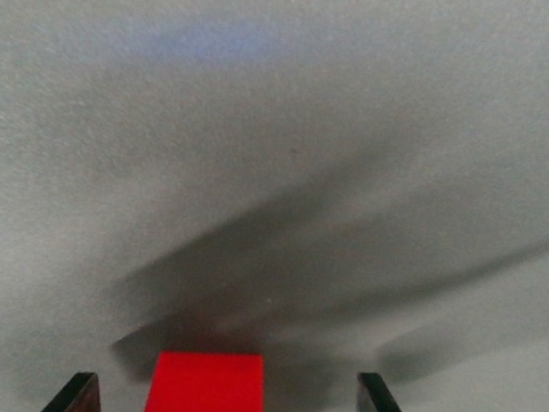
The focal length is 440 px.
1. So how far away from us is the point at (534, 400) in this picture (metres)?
0.159
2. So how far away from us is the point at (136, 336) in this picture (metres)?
0.142
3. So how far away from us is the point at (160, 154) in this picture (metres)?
0.116
